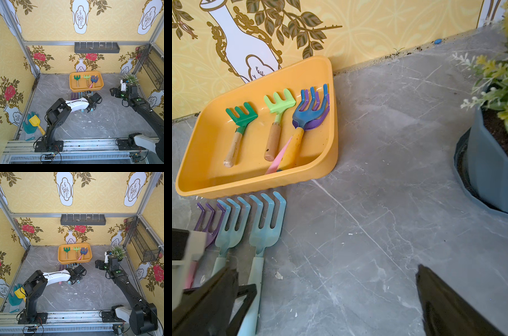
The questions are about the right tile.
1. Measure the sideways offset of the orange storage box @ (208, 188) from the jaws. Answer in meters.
left: 0.203 m
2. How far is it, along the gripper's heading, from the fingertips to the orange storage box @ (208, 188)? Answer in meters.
about 0.228 m
